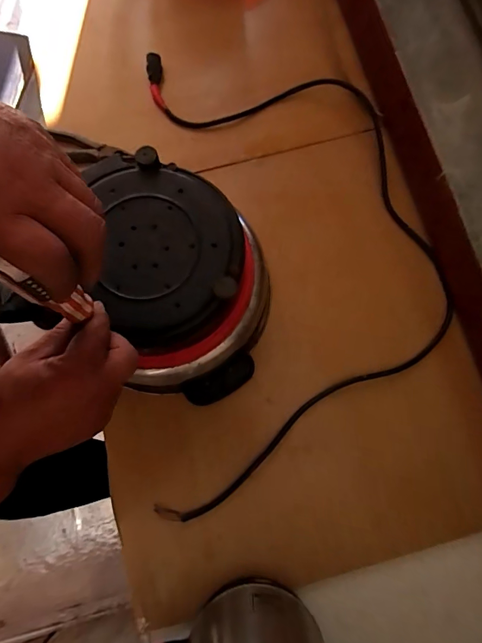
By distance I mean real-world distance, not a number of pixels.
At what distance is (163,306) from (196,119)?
0.38 m

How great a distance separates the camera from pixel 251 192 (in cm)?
62.3

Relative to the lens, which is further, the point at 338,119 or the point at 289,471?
the point at 338,119

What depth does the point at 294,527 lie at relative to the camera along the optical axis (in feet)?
1.67

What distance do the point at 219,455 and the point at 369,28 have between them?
0.67 meters

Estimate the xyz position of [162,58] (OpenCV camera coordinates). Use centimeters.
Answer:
(-13.2, -43.9, 65.8)

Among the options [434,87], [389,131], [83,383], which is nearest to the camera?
[83,383]

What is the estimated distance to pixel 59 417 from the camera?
28.1 centimetres

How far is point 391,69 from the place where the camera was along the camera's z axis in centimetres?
56.8

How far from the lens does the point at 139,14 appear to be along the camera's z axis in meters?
0.67

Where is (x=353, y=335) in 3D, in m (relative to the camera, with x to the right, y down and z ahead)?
(0.160, 0.020, 0.557)

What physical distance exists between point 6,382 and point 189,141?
0.50 m

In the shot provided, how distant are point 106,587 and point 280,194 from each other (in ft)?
3.37

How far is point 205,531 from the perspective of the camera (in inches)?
20.08

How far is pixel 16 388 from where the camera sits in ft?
0.90

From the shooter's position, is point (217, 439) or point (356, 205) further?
point (356, 205)

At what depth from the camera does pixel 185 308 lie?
0.41m

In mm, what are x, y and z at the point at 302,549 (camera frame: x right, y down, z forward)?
(78, 288, 497)

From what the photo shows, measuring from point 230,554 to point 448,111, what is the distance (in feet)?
2.15

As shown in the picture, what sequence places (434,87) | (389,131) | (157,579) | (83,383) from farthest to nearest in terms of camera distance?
(389,131)
(434,87)
(157,579)
(83,383)

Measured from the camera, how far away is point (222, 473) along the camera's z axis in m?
0.52

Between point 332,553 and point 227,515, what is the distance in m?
0.14

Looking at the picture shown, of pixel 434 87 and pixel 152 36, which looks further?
pixel 152 36
